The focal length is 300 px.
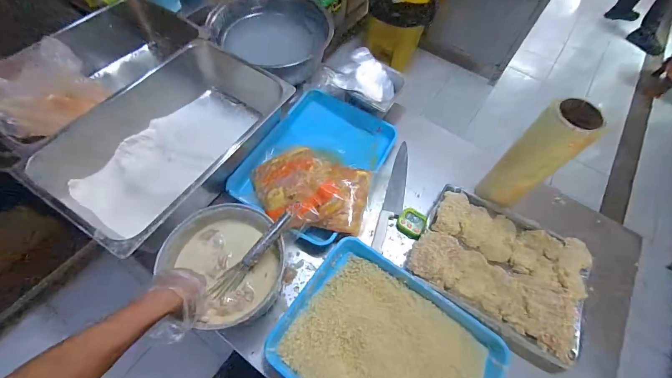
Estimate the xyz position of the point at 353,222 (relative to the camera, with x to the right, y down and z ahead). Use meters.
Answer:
(0.041, 0.077, 0.705)

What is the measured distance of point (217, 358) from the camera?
0.56 meters

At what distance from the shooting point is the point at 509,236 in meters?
0.72

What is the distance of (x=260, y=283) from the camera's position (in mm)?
598

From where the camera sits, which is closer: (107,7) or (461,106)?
(107,7)

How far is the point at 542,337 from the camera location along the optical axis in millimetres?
605

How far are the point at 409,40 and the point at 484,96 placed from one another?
0.68 meters

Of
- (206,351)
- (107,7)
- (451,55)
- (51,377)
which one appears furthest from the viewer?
(451,55)

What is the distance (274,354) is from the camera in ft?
1.90

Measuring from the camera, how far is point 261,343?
0.61 meters

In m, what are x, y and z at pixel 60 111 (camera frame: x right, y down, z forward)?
(-0.670, -0.189, 0.738)

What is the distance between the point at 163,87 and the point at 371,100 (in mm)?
564

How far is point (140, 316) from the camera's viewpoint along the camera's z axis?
0.43m

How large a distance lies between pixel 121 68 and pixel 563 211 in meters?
1.34

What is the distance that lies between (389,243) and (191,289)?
1.441 feet

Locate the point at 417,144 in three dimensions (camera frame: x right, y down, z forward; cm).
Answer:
(58.1, -31.8, 217.3)

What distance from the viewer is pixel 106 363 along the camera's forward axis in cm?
39.4

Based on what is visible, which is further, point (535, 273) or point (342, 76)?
point (342, 76)

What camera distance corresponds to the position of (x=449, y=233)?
0.70m

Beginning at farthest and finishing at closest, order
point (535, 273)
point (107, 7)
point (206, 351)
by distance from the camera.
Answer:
point (107, 7) → point (535, 273) → point (206, 351)

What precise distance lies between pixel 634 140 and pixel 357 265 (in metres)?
2.53

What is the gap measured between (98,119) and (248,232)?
0.45 m

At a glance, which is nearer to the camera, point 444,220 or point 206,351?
point 206,351
